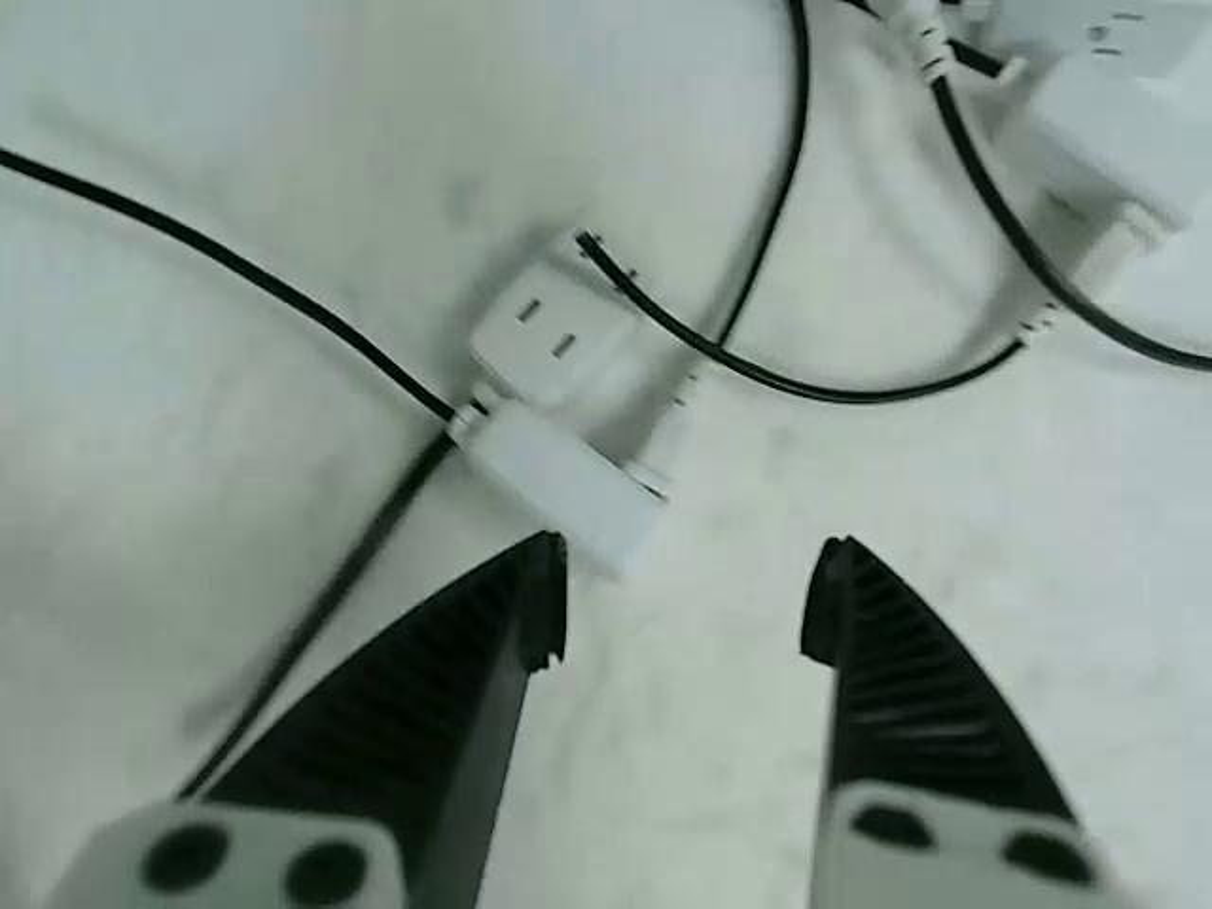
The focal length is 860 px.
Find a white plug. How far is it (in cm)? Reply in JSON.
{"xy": [557, 326], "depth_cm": 24.2}
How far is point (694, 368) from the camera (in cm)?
24.1
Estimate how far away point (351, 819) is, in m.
0.078
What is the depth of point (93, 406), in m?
0.254
